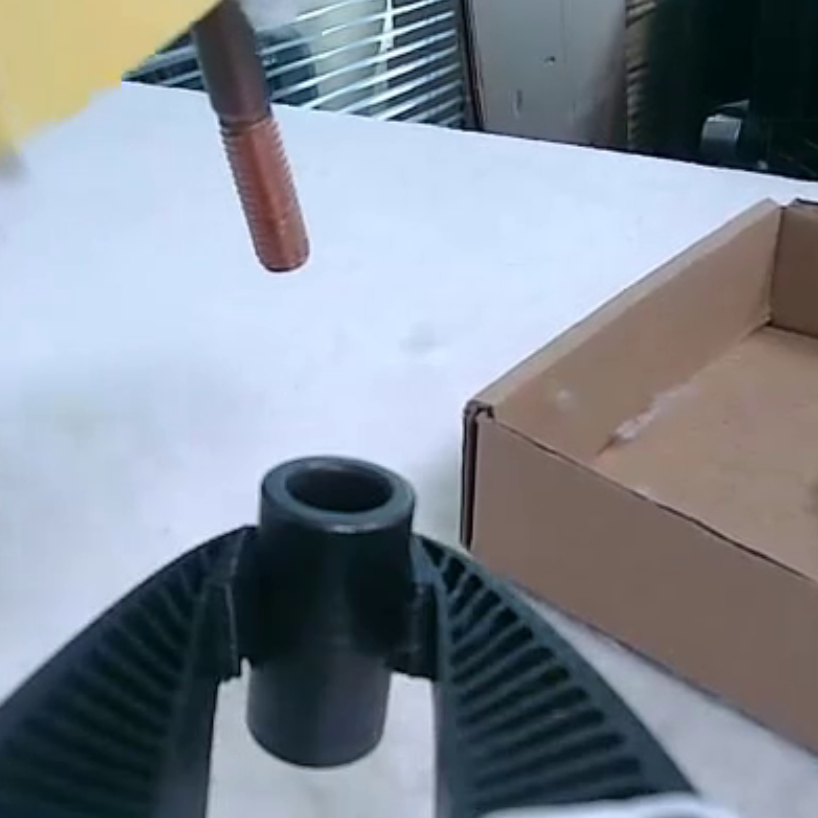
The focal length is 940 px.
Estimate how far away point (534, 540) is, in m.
0.204
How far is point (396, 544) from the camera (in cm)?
12.4
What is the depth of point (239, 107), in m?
0.152
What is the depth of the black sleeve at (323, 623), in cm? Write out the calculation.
Physical size ≈ 4.4 cm
Edge pixels: (308, 766), (342, 457)
Size in the image = sqrt((342 - 308)^2 + (766 - 457)^2) = 311 px
Distance from the camera = focal length * physical size / size in the image = 940 * 4.4 / 311 = 13.3 cm
